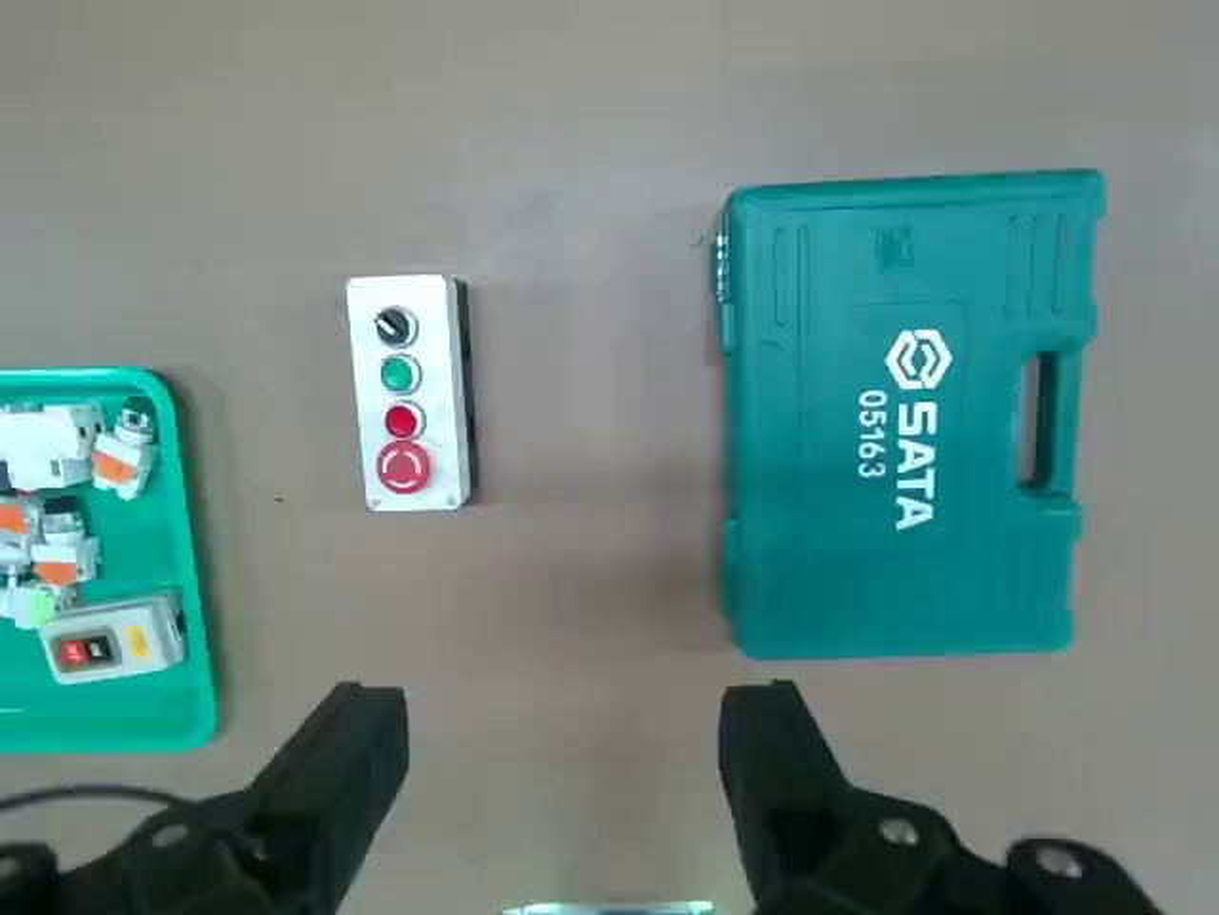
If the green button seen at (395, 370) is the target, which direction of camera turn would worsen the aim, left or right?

Right.

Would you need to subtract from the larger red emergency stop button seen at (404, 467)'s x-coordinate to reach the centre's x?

No.

